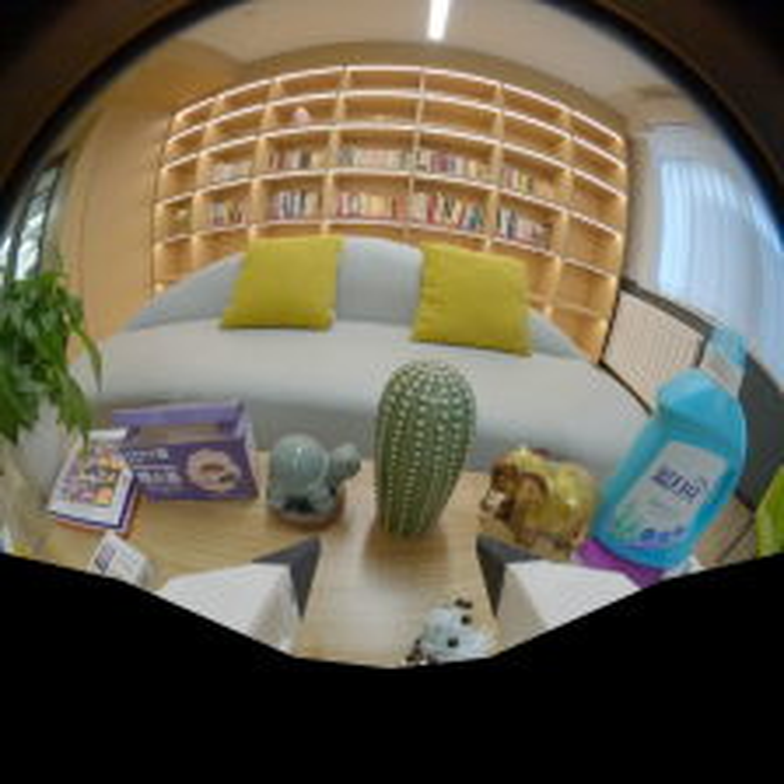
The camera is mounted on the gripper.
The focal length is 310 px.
Prompt: is the cactus seen at <425, 421> over 170 millimetres wide
Response: No

